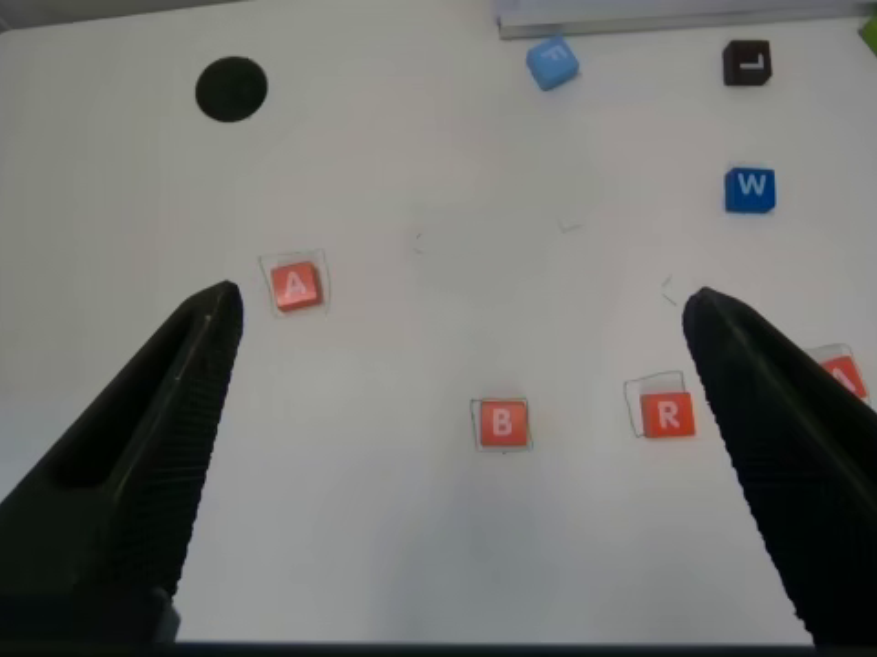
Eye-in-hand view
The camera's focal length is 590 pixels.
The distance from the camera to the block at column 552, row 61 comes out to 45 cm.
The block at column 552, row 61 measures 3 cm across.
